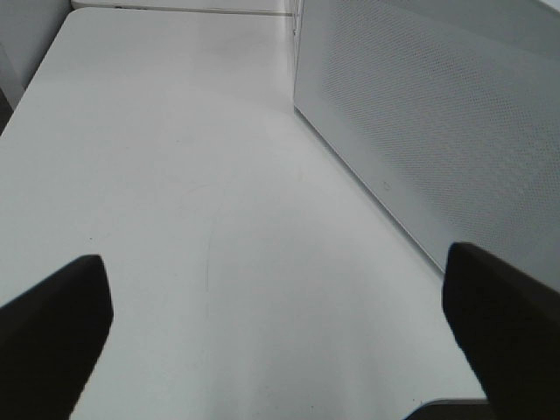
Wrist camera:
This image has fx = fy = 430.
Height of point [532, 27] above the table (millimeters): 229
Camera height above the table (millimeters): 354
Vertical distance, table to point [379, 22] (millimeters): 172
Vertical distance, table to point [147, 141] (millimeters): 0
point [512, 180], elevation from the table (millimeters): 137
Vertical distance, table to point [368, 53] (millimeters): 142
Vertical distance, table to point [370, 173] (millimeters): 28
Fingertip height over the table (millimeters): 241
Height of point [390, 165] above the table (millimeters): 59
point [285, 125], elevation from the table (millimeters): 0
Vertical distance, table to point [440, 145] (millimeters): 118
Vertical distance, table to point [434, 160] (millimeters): 102
